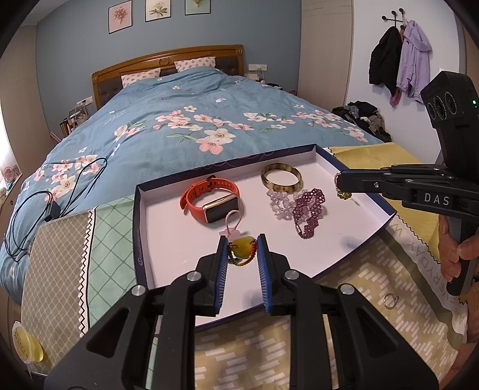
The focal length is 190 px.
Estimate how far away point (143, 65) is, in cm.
142.4
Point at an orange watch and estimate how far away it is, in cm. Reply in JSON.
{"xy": [215, 210], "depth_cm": 20.0}
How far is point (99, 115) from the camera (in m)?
0.98
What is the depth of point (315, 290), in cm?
6.6
